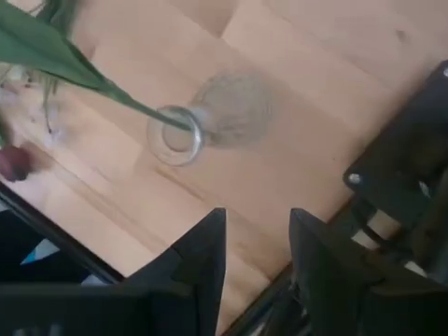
Input: Left or right of the claw is the dark red tulip at (9, 159)?
a) right
b) left
Output: b) left
Input: How far forward of the tool tip is the dark red tulip at (9, 159), along the tool axis?
a) 76.1 cm
b) 25.3 cm
c) 131.9 cm
d) 43.9 cm
Output: b) 25.3 cm
Input: Could you estimate how far the vase at (225, 117) is from the fingertips of the gripper?
a) 9.5 cm
b) 20.7 cm
Output: b) 20.7 cm
